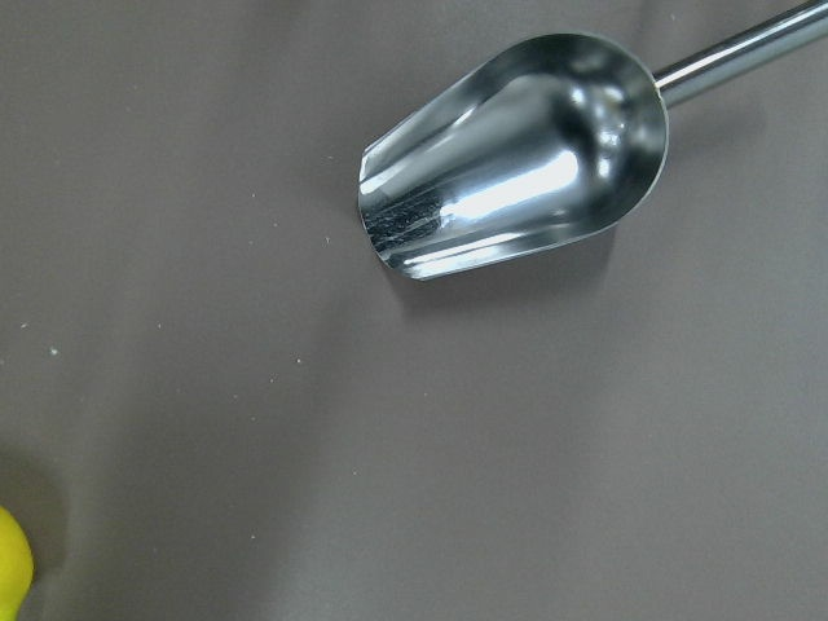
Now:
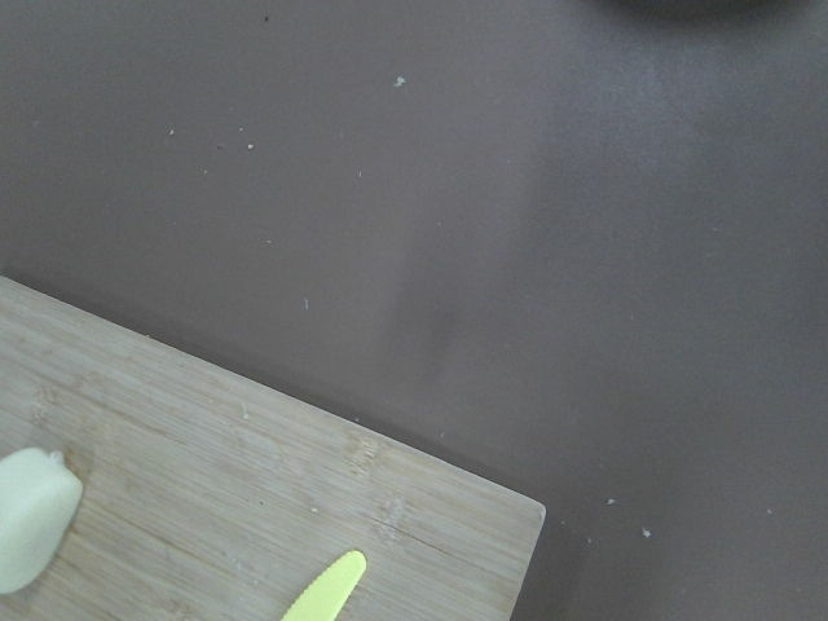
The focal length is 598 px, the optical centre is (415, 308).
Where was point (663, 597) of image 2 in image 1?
[64, 407]
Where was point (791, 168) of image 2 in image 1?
[198, 36]
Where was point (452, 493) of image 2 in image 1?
out of view
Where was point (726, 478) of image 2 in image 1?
[125, 299]
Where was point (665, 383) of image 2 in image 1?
[79, 218]
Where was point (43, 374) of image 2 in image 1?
out of view
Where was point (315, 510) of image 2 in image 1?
out of view
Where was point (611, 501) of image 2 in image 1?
[24, 325]
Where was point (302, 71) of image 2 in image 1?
out of view
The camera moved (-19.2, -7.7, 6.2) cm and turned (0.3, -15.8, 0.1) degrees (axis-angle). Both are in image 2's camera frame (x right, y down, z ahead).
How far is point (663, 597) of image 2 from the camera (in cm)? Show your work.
Match in image 1: (64, 407)
Lens distortion: small
Without the rotation = (64, 407) rotated by (-0.3, 15.8, -0.1) degrees = (259, 400)
Disparity in x = 259 − 663 = -404 px
Pixels from centre = 259 − 415 = -156 px
Depth = (focal length × move right − pixels from centre × move ahead) ÷ disparity = (598 × (-19.2) − (-156) × 6.2) ÷ (-404) = (-11481.6 − (-967.2)) ÷ (-404) = -10514.4 ÷ (-404) = 26.0 cm
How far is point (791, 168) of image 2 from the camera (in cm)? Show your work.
Match in image 1: (198, 36)
Lens distortion: small
Without the rotation = (198, 36) rotated by (-0.3, 15.8, -0.1) degrees = (372, 56)
Disparity in x = 372 − 791 = -419 px
Pixels from centre = 372 − 415 = -43 px
Depth = (focal length × move right − pixels from centre × move ahead) ÷ disparity = (598 × (-19.2) − (-43) × 6.2) ÷ (-419) = (-11481.6 − (-266.6)) ÷ (-419) = -11215 ÷ (-419) = 26.8 cm
